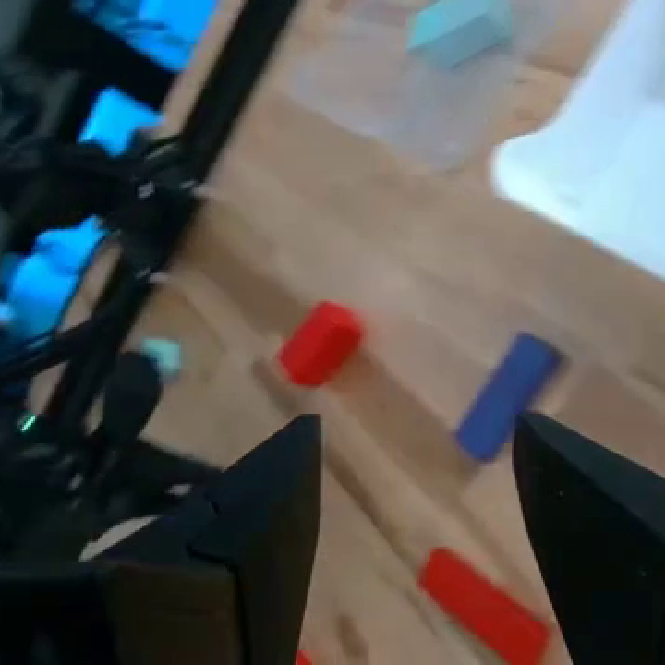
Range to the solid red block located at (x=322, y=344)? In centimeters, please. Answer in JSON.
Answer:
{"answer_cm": 42.7}
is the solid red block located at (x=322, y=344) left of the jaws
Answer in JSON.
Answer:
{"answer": true}
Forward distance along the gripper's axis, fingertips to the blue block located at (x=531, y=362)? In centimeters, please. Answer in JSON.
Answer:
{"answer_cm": 21.1}
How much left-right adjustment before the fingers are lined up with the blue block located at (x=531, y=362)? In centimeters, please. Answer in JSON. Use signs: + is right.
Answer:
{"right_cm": 8.0}
